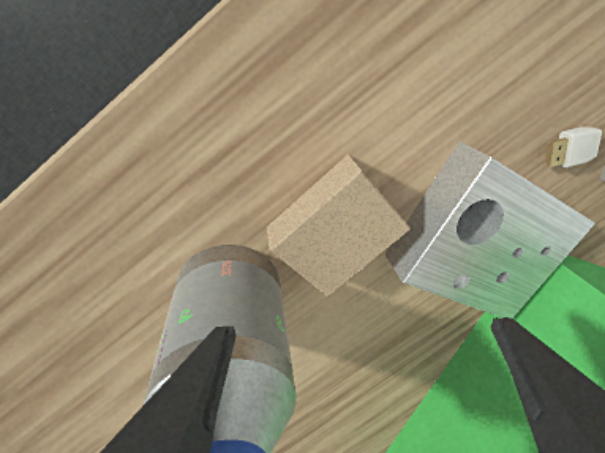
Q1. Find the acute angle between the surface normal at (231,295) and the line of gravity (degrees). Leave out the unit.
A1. 90

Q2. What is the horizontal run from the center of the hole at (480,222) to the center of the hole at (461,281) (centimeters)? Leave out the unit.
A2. 3.6

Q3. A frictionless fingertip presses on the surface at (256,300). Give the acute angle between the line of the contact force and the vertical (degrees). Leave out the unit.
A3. 90

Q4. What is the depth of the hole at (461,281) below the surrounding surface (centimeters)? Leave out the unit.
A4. 0.4

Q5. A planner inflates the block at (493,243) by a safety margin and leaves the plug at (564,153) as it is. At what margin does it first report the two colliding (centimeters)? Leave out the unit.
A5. 1.3

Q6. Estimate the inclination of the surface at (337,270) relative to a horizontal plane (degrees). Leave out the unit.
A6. 0

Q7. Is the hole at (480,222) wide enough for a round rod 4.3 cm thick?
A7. Nope.

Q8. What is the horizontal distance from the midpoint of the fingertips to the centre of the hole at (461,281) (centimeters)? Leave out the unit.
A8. 7.7

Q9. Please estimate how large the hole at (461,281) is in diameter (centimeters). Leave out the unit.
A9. 1.0

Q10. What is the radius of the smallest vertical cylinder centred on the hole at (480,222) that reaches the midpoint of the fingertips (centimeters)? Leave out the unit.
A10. 7.5

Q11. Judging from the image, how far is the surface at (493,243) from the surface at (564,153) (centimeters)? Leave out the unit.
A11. 6.5

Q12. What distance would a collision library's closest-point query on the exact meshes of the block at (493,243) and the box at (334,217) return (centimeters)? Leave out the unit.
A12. 1.2

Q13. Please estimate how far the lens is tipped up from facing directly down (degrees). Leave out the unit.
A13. 29

